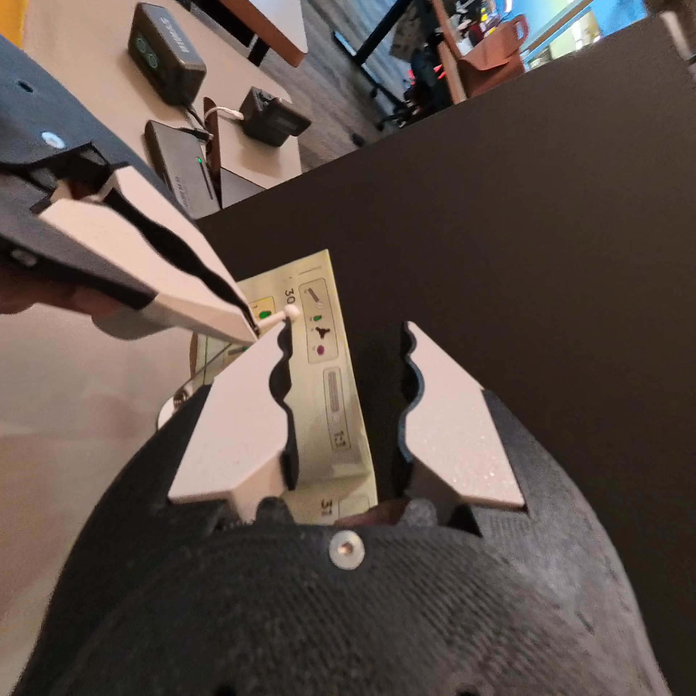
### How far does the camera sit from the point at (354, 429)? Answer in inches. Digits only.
6.4

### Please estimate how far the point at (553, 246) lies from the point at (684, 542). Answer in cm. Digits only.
12.9

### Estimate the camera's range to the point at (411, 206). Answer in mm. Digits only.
171

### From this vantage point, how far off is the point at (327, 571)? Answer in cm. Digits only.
4.7

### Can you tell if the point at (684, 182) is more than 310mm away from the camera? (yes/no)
No.

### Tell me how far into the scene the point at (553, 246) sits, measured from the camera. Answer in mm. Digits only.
141

